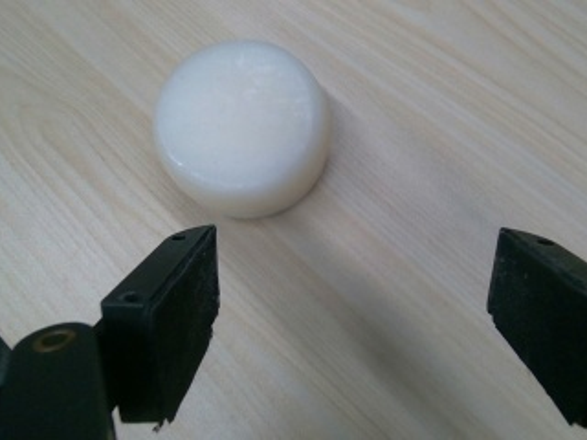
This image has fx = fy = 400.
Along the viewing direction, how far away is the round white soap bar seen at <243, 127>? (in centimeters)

14.0cm

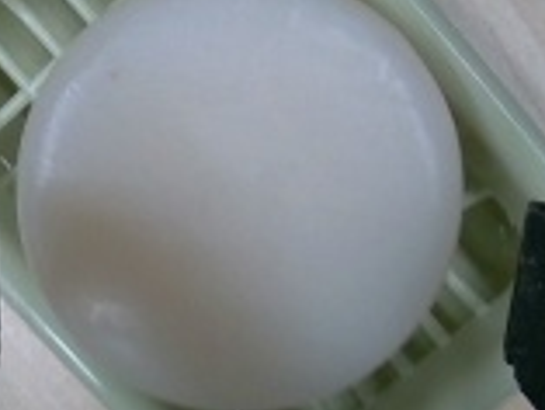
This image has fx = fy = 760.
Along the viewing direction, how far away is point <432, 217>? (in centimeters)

11.1cm

